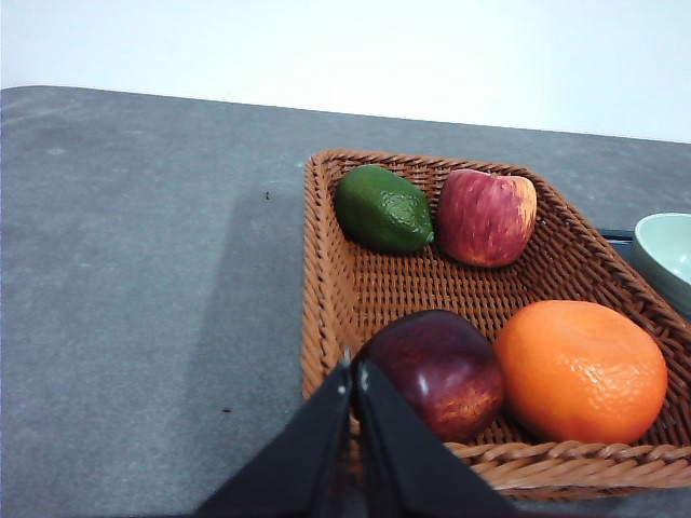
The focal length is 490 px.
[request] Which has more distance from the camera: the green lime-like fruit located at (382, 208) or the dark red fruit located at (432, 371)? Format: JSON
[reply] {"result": "green lime-like fruit"}
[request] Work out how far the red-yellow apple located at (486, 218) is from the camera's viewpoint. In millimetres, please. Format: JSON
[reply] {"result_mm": 335}
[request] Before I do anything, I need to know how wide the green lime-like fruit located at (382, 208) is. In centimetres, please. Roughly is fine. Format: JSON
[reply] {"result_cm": 6}
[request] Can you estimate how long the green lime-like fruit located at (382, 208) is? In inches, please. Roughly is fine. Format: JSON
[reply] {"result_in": 3}
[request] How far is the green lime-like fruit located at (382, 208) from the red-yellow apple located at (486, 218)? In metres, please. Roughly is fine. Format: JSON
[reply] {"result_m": 0.07}
